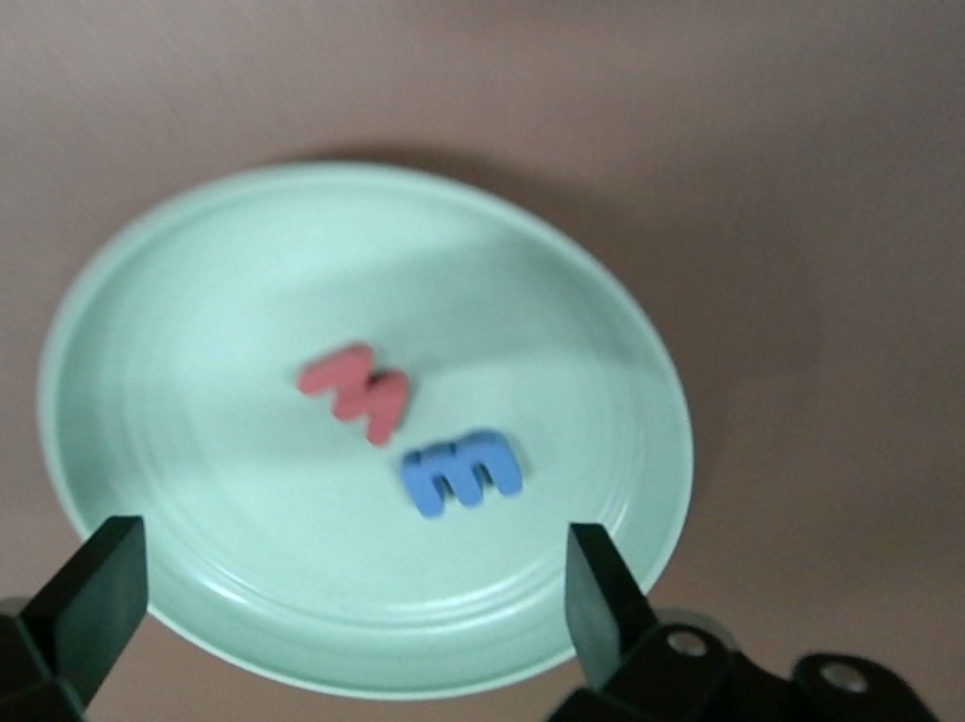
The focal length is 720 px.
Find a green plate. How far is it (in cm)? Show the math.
Position in the image: (177, 390)
Edge pixels: (41, 432), (690, 432)
Apparent size = 690 − 41 = 649 px
Physical size ≈ 19.7 cm
Distance = focal length × physical size ÷ apparent size = 720 × 19.7 ÷ 649 = 21.9 cm
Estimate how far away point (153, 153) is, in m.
0.21
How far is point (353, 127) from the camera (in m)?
0.20
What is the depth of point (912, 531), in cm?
24.2
